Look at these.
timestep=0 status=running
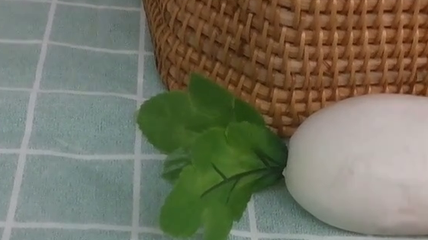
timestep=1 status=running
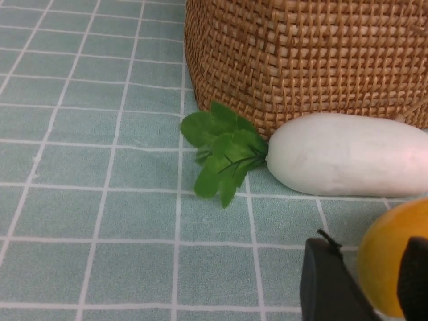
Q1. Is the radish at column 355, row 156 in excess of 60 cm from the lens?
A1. no

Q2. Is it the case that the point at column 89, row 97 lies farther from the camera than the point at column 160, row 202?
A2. yes

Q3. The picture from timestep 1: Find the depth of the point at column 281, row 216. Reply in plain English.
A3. Its depth is about 25.9 cm.

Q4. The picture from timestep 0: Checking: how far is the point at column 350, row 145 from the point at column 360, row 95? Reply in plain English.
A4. Estimated: 5.6 cm.

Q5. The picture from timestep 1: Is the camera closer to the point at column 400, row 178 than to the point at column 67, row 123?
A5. yes

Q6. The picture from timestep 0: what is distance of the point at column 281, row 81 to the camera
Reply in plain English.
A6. 29.2 cm or so.

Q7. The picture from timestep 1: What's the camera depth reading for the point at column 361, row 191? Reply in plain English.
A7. Approximately 26.5 cm.

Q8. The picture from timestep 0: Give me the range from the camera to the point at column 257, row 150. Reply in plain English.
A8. I'd say 27.3 cm.

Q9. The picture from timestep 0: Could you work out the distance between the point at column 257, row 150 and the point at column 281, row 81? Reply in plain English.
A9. 3.6 cm or so.

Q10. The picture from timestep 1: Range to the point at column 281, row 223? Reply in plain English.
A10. About 25.5 cm.

